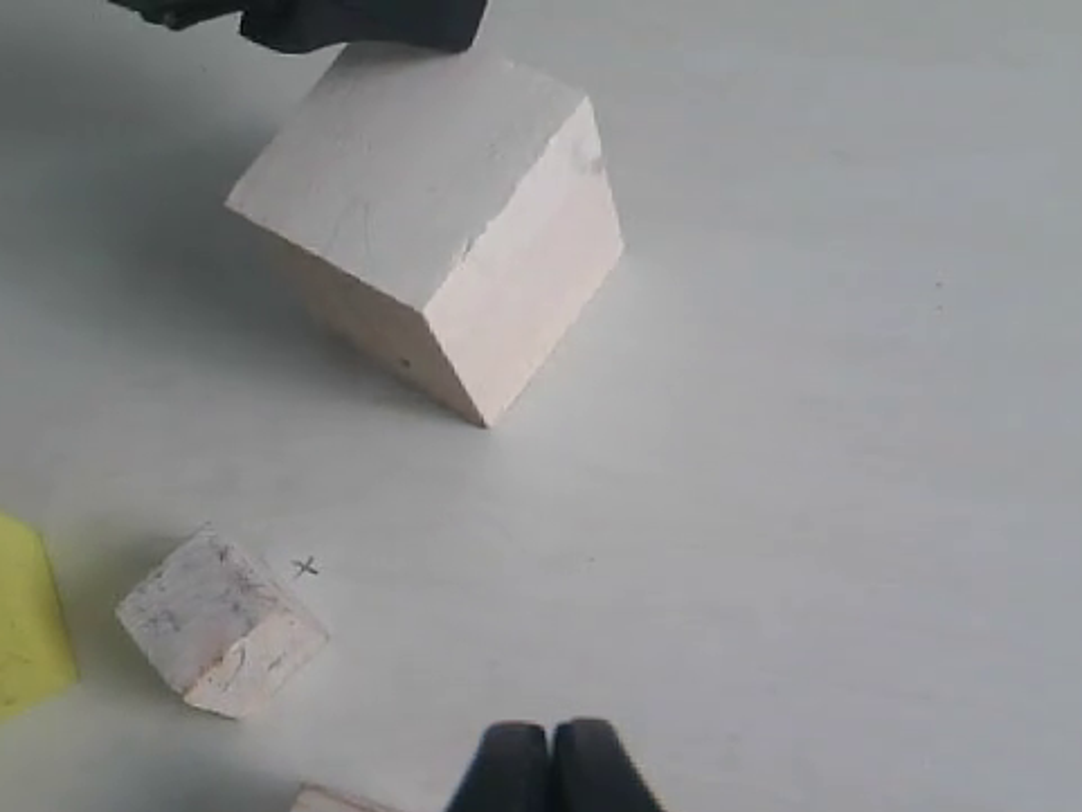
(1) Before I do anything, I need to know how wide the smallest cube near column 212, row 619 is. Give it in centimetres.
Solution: 5.3
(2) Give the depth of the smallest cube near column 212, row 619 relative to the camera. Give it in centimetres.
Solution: 32.6
